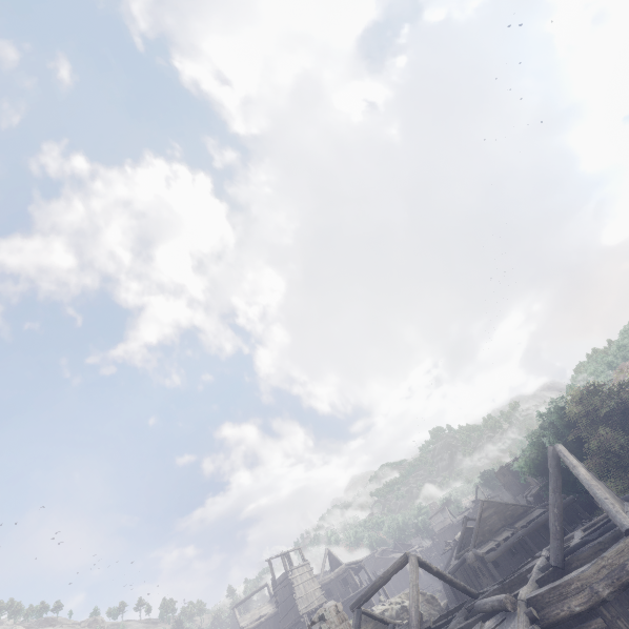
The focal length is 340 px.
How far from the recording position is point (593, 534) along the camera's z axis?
1393cm

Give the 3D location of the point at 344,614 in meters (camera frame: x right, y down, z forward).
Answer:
(1.23, 12.07, 13.79)

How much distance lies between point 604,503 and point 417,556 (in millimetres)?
9843

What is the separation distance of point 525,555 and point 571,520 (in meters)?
25.8

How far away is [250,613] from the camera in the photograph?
41998 mm

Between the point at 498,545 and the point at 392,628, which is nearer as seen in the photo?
the point at 392,628

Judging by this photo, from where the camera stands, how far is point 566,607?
10.8 m

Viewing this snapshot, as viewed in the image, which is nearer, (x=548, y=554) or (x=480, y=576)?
(x=548, y=554)

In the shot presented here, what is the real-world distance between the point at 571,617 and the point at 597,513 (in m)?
51.0

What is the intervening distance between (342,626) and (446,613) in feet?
36.3

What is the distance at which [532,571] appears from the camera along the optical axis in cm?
1484

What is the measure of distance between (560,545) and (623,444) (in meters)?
15.0

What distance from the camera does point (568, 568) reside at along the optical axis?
12818mm

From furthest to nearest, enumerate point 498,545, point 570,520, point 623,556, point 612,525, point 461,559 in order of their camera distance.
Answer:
point 570,520 → point 461,559 → point 498,545 → point 612,525 → point 623,556

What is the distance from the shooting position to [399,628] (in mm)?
15350

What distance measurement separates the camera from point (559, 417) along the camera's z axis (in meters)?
33.4

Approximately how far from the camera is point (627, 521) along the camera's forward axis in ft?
35.1

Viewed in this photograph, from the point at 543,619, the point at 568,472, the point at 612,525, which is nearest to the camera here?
the point at 543,619

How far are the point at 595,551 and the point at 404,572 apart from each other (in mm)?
74599

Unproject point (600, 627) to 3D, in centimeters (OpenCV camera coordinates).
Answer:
(861, 940, 1022)

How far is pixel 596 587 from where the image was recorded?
1050cm

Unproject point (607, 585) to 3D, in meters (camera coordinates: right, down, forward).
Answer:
(8.97, 8.26, 10.35)

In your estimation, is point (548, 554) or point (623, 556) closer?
point (623, 556)
